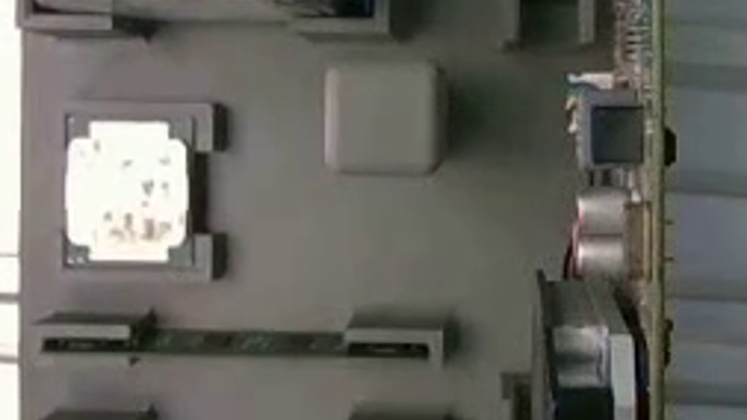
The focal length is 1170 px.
With x increasing rightward, is the step dx from the square metal CPU socket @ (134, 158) to the image centre positive?
Answer: yes
Would the square metal CPU socket appear on the right or left if this photo were shown unmirrored?
Answer: left
